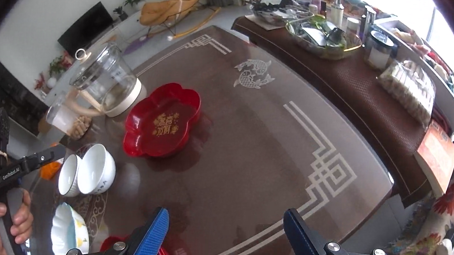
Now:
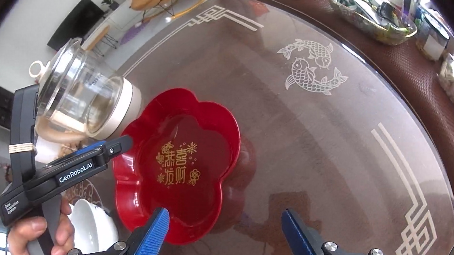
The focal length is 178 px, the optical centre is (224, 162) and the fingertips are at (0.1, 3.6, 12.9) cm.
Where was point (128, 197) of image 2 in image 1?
[132, 141]
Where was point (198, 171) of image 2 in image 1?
[177, 126]
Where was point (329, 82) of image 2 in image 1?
[260, 82]
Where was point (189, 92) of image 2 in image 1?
[178, 84]
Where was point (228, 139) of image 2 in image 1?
[196, 109]
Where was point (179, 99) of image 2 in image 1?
[172, 88]
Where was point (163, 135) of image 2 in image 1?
[159, 109]
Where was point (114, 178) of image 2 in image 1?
[125, 129]
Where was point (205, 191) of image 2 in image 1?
[180, 136]
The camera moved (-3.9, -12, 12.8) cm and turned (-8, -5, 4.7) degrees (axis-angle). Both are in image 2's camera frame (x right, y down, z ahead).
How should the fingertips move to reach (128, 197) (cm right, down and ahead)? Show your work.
In image 1: (132, 141)
Lens distortion: too large to triangulate
Depth by eye ≈ 20.7 cm
Right of the camera ≈ -12.5 cm
Down from the camera ≈ 4.6 cm
Offset = (right, down, depth) − fingertips = (-12.5, 4.6, 20.7) − (0.1, 3.6, 12.9) = (-12.6, 1.0, 7.8) cm
Would the fingertips close on that exact spot? no
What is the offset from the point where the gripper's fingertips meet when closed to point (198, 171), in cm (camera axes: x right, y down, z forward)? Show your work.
In image 1: (177, 126)
Lens distortion: small
Corrected for the turn = (177, 126) rotated by (8, 5, -4.7) degrees = (188, 104)
Shift in y = 104 − 171 = -67 px
Pixels from centre = 104 − 162 = -58 px
Depth = (focal length × move down − pixels from centre × move ahead) / shift = (178 × (-12) − (-58) × 12.8) / (-67) = (-2136 − (-742.4)) / (-67) = -1393.6 / (-67) = 20.8 cm
Right of the camera = (x − centre x) × depth / focal length = (198 − 224) × 20.8 / 178 = -3.0 cm
Down from the camera = (y − centre y) × depth / focal length = (171 − 162) × 20.8 / 178 = 1.1 cm
Offset = (right, down, depth) − fingertips = (-3.0, 1.1, 20.8) − (0.1, 3.6, 12.9) = (-3.1, -2.5, 7.9) cm
Would the fingertips close on that exact spot? no
